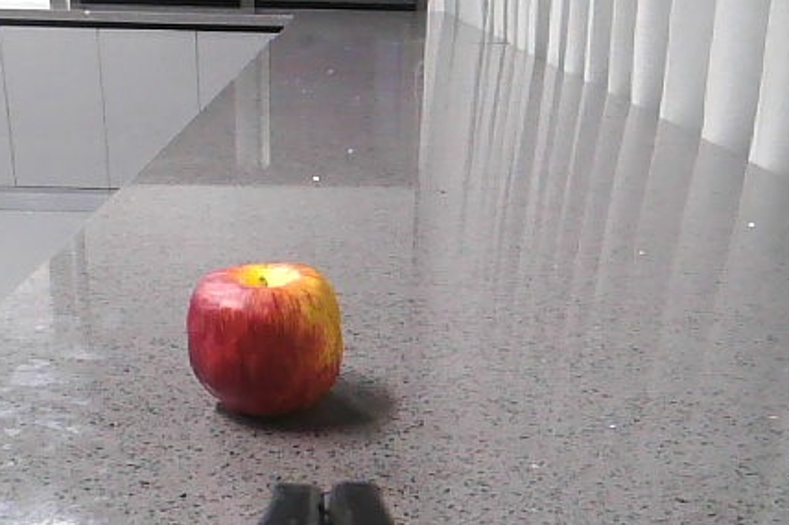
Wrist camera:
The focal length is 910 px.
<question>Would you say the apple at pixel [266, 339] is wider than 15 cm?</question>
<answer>No</answer>
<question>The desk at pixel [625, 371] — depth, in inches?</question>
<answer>18.9 in</answer>
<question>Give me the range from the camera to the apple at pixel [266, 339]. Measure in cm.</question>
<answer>38.9 cm</answer>
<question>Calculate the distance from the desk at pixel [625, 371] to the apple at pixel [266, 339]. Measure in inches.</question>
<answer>8.1 in</answer>
